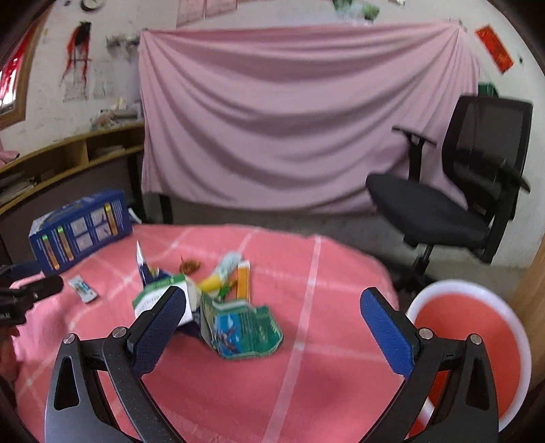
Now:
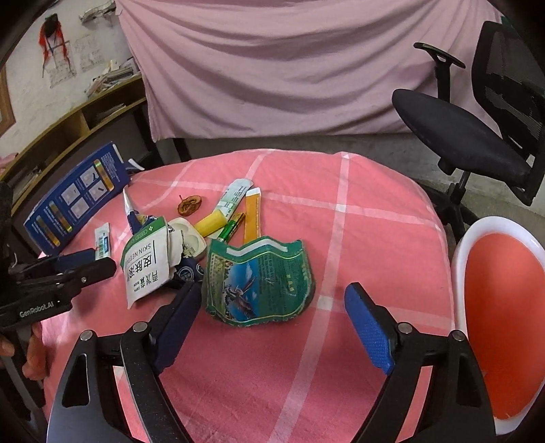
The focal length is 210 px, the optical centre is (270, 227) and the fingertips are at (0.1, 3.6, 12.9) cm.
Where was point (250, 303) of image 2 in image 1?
[234, 344]
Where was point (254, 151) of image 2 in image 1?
[243, 228]
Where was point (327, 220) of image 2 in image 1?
[301, 290]
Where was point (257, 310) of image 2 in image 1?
[240, 348]
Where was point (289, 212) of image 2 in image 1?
[271, 283]
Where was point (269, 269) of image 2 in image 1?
[248, 322]
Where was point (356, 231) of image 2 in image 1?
[322, 298]
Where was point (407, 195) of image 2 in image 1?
[366, 271]
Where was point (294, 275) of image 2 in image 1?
[265, 328]
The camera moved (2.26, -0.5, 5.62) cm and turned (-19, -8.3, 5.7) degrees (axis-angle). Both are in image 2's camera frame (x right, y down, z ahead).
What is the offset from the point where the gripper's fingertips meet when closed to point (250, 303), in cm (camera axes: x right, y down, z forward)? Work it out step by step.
Same point in image 1: (234, 344)
Lens distortion: too large to triangulate
Estimated depth: about 11.8 cm
Right of the camera: about -1.2 cm
Down from the camera: about 4.5 cm
Offset = (right, down, depth) - fingertips = (-1.2, 4.5, 11.8) - (0.1, 3.6, 12.9) = (-1.3, 0.9, -1.1) cm
Between the fingers? yes
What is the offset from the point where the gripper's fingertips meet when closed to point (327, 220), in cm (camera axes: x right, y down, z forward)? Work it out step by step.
Same point in image 1: (301, 290)
Lens distortion: small
With the camera's turn undone = (301, 290) rotated by (19, 8.3, -5.7) degrees = (334, 215)
Shift in x = 334 - 327 = 7 px, too small to triangulate
Estimated depth: about 17.7 cm
Right of the camera: about 5.0 cm
Down from the camera: about -0.6 cm
Offset = (right, down, depth) - fingertips = (5.0, -0.6, 17.7) - (0.1, 3.6, 12.9) = (4.9, -4.2, 4.8) cm
Between the fingers? no
